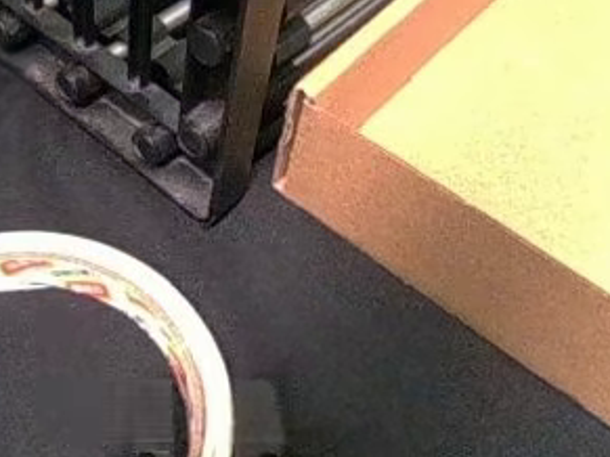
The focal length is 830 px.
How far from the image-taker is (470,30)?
0.946 feet

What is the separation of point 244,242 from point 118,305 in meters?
0.039

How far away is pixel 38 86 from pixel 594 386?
0.168 metres

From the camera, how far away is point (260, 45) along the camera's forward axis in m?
0.176

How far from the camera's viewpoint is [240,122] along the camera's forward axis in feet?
0.635

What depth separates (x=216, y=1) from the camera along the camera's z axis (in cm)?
16.7

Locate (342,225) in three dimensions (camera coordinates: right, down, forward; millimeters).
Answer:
(9, -1, 223)

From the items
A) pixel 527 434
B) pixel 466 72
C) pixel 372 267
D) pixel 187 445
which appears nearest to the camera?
pixel 187 445

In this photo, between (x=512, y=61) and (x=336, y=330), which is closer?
(x=336, y=330)

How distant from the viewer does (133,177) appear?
22.7 cm

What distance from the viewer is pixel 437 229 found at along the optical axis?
201 mm

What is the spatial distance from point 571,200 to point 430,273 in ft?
0.193

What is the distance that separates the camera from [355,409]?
0.650ft

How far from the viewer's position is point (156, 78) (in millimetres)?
235

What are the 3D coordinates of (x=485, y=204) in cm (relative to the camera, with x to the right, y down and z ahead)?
(4.9, -0.7, 24.1)

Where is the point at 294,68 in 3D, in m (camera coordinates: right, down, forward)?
(-0.003, -0.041, 0.211)

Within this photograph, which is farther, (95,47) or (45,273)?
(95,47)

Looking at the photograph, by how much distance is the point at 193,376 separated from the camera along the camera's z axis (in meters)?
0.185

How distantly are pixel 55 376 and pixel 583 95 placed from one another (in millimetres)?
187

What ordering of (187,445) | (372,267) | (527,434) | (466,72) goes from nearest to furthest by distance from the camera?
(187,445)
(527,434)
(372,267)
(466,72)

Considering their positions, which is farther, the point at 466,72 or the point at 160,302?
the point at 466,72

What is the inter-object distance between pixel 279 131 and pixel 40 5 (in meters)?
0.083

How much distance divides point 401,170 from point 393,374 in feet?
0.160
